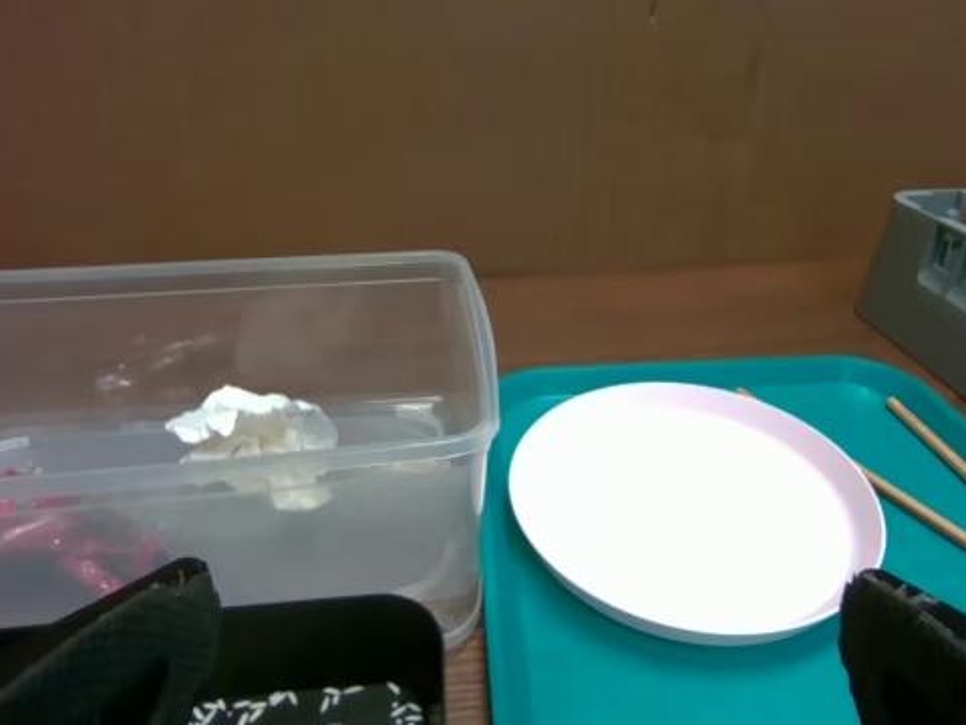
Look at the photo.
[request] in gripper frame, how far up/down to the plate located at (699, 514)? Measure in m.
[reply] down 0.147 m
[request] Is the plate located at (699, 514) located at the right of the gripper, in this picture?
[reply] yep
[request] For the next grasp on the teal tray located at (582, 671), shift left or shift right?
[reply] right
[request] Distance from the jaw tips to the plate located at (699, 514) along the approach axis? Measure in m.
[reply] 0.199 m
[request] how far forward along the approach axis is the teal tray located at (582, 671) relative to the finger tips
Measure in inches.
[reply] 4.5 in
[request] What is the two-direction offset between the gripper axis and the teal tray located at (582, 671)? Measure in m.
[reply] right 0.021 m, down 0.158 m
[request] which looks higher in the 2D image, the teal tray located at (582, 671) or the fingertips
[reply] the fingertips
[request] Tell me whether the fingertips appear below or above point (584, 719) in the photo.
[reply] above
